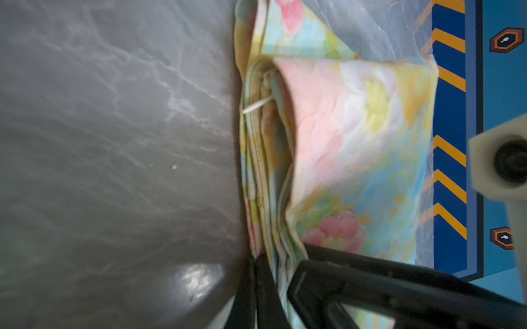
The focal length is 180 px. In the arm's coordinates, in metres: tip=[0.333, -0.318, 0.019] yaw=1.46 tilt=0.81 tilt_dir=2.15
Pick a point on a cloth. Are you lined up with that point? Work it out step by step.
Cloth: at (335, 143)
Where the gripper would land if lowered vertically: (255, 267)
Gap right in the image ≈ 0.026 m
Gap up in the image ≈ 0.059 m
Image right, in the arm's axes = (cos(yaw), sin(yaw)) = (cos(1.46), sin(1.46)) = (0.111, 0.994)
Image up, in the arm's axes = (-sin(yaw), cos(yaw)) = (-0.994, 0.111)
Move = gap right × image right + gap up × image up = 0.026 × (0.111, 0.994) + 0.059 × (-0.994, 0.111) = (-0.056, 0.032) m
Goal = tip + move = (0.333, -0.318) + (-0.056, 0.032) = (0.277, -0.286) m
Length of the move = √((-0.056)² + 0.032²) = 0.064 m
Lined up (within 0.02 m)? 0.064 ≥ 0.02, so no
